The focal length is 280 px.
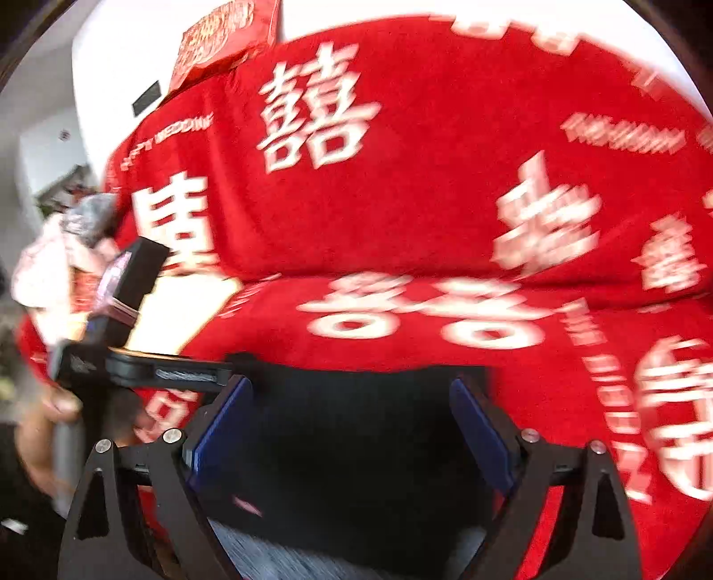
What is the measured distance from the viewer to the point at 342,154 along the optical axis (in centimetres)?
41.8

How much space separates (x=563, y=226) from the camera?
33.8cm

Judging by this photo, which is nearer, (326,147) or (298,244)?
(326,147)

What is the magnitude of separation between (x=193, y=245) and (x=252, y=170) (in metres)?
0.264

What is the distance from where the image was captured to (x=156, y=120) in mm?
493

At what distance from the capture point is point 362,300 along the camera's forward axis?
44.1cm

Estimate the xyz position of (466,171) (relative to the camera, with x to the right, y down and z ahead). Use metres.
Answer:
(0.179, -0.205, 0.362)

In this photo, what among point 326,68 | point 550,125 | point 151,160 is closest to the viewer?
point 550,125

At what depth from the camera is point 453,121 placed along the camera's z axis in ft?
1.117

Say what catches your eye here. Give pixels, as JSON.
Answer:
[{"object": "red box", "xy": [219, 40]}]

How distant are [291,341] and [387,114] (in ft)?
1.277

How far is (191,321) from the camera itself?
490 millimetres

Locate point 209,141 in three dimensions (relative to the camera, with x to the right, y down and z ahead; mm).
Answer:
(-336, -390, 506)

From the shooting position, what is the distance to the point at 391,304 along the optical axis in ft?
1.364

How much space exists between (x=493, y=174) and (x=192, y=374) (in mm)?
450

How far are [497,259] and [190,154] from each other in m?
0.722

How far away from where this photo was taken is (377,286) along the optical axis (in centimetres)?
47.9

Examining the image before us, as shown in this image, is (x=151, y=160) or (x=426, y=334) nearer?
(x=426, y=334)
